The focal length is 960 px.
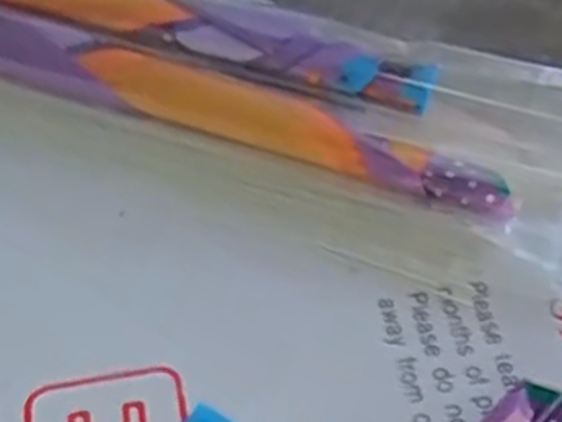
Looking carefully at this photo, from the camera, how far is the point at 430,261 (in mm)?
594

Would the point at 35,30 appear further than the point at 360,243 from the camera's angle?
Yes

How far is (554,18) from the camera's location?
137.7cm

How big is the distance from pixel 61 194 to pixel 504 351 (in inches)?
12.23

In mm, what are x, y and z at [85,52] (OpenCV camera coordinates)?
(-145, -117, 719)

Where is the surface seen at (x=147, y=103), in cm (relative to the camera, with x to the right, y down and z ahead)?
(-9.6, -7.7, 69.4)

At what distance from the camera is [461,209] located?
61.4 centimetres

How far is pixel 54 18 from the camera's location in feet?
2.458

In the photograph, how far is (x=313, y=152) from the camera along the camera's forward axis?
650mm

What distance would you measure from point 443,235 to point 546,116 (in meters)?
0.122

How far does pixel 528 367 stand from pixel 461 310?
0.173 feet

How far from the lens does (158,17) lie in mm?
738

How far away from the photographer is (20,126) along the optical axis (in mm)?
693

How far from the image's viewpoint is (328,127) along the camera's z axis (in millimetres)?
659

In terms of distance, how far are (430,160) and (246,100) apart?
137 millimetres

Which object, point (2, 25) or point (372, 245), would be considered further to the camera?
point (2, 25)

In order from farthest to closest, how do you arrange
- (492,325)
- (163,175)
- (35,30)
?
(35,30)
(163,175)
(492,325)

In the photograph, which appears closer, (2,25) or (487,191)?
(487,191)

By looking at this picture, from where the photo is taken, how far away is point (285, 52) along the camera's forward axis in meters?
0.700

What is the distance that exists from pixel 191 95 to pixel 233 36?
0.194 ft

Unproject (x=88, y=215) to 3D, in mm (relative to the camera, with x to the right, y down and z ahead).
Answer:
(-129, 3, 647)

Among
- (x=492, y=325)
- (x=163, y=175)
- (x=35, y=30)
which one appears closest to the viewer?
(x=492, y=325)

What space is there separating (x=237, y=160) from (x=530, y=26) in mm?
872
